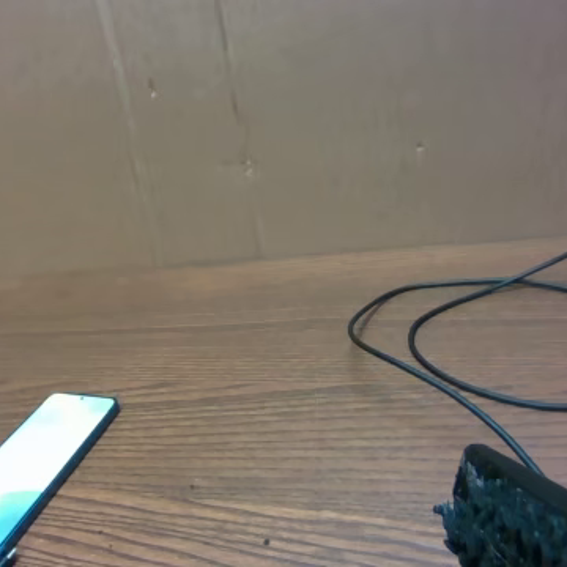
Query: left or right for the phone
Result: left
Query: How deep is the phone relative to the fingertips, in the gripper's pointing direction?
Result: 20.9 centimeters
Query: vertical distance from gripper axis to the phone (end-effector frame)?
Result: down: 20.9 centimeters
